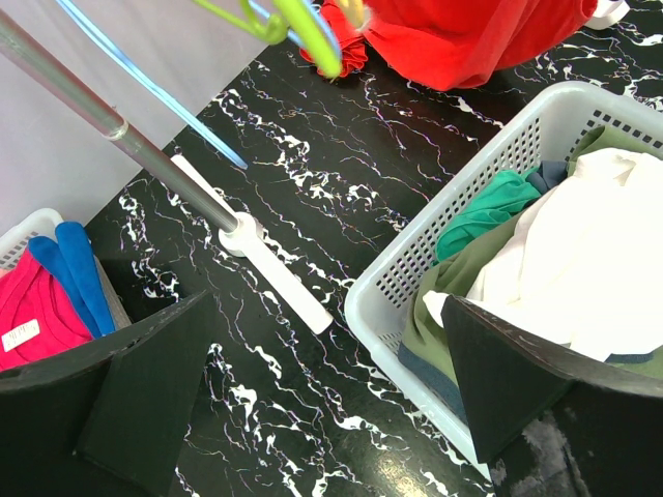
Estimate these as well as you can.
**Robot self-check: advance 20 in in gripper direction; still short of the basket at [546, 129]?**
no

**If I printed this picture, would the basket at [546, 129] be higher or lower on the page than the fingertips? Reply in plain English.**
The basket at [546, 129] is higher in the picture.

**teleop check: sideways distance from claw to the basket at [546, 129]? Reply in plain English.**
Measured sideways from the fingers, the position of the basket at [546, 129] is 23.5 cm to the right.

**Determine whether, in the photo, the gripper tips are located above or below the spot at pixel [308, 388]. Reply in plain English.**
In the photo, the gripper tips are above the spot at pixel [308, 388].

